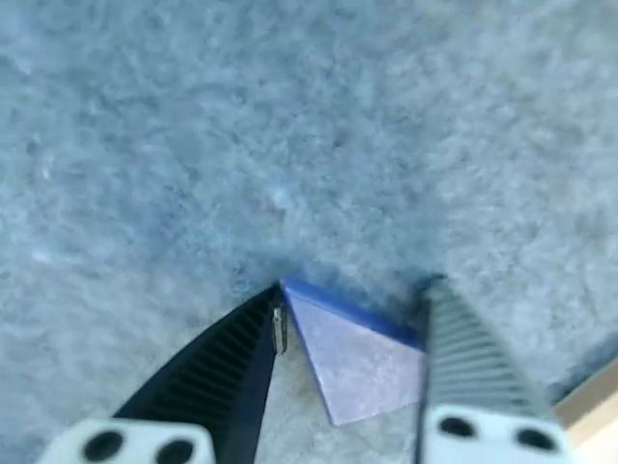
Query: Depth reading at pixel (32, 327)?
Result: 11.6 cm.
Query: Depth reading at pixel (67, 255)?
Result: 11.1 cm.
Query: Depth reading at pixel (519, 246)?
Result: 11.8 cm.
